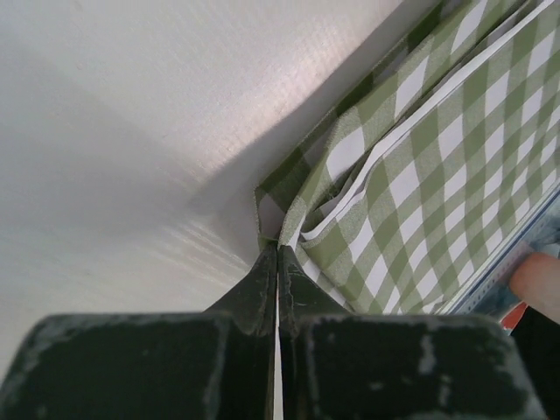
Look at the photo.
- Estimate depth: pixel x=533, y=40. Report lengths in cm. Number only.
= 23.4
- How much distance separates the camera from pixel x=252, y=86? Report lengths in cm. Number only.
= 13.3
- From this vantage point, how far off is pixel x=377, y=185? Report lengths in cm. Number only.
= 20.6
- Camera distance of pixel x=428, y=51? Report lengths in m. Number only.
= 0.170
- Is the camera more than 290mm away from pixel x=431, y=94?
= nope
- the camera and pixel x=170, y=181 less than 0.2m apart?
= yep
